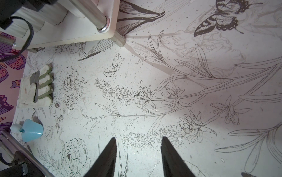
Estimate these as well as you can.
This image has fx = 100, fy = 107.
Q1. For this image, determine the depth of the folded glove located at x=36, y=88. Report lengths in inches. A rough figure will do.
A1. Estimated at 15 in.

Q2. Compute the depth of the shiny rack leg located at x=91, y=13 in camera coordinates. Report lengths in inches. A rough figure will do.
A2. Roughly 6 in from the viewpoint.

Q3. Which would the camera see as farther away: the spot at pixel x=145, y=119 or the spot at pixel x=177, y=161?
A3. Probably the spot at pixel x=145, y=119.

